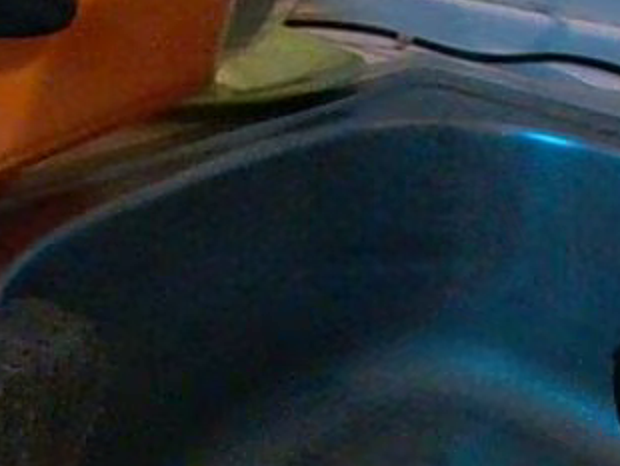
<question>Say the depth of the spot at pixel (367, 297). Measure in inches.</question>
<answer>18.3in</answer>
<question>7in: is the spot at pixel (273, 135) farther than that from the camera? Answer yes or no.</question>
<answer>Yes</answer>
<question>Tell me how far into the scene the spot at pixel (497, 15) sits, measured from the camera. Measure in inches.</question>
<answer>21.6in</answer>
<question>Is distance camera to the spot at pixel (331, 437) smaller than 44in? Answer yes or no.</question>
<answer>Yes</answer>
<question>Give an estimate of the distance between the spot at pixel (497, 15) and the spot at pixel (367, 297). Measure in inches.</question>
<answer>8.8in</answer>
